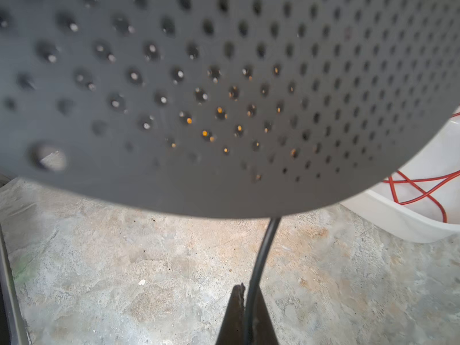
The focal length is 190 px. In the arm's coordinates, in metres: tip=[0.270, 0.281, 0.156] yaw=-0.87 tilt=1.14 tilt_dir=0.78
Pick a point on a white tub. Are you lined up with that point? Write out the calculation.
White tub: at (407, 219)
Spot straight below the gripper: (268, 324)
Gap right in the image ≈ 0.144 m
Gap up in the image ≈ 0.071 m
Image right, in the arm's axes = (cos(yaw), sin(yaw)) = (cos(-0.87), sin(-0.87)) = (0.645, -0.764)
Image up, in the arm's axes = (-sin(yaw), cos(yaw)) = (0.764, 0.645)
Move = gap right × image right + gap up × image up = 0.144 × (0.645, -0.764) + 0.071 × (0.764, 0.645) = (0.147, -0.064) m
New position = tip + move = (0.270, 0.281) + (0.147, -0.064) = (0.417, 0.217) m
Length of the move = √(0.147² + (-0.064)²) = 0.160 m
Lined up (within 0.02 m)? 0.160 ≥ 0.02, so no
